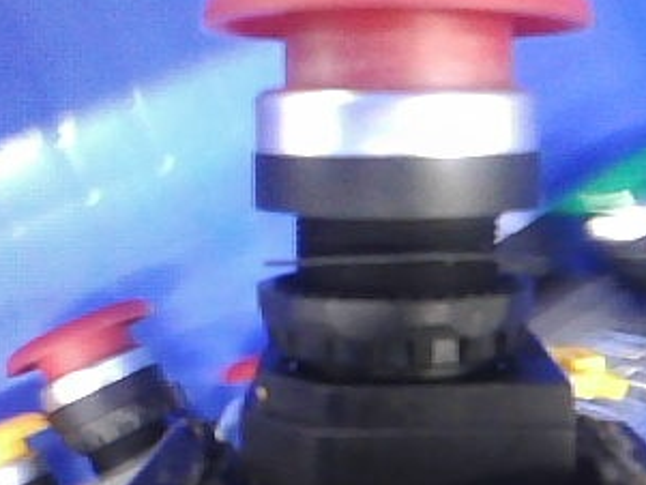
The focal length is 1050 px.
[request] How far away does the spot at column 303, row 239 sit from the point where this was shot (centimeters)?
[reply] 10.9 cm
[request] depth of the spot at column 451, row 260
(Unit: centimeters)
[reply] 10.5 cm
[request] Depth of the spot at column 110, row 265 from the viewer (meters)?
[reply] 0.295 m
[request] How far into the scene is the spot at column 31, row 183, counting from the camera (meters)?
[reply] 0.299 m
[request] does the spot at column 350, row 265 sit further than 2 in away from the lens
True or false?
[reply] true
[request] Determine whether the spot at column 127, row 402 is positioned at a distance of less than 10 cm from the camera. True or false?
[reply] false
